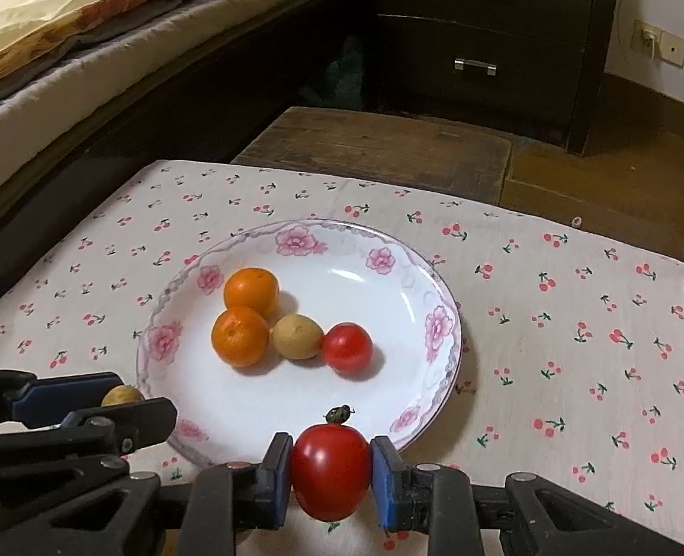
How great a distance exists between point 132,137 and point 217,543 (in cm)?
48.4

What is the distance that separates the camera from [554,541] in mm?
57

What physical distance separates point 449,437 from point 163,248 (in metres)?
0.27

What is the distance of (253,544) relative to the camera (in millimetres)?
189

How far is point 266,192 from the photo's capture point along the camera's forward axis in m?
0.39

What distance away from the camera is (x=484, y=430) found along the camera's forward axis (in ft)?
0.74

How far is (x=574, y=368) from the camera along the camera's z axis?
0.806ft

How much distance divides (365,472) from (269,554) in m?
0.11

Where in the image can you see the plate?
[418,405]

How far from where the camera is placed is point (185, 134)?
525mm

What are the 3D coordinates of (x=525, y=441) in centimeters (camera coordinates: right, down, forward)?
(10.3, 8.7, 21.7)

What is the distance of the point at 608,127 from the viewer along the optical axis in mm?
1012

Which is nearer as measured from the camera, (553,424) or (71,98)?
(553,424)

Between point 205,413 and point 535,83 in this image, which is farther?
point 535,83

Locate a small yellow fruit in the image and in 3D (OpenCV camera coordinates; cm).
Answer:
(297, 336), at (-2.5, 3.2, 24.5)

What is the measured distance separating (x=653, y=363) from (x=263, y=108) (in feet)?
2.13

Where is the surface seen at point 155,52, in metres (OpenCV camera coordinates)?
(-0.211, -0.272, 0.435)

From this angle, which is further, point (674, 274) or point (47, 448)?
point (674, 274)

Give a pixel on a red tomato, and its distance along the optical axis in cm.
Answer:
(331,472), 12.2 cm

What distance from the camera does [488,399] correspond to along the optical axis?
0.24 m
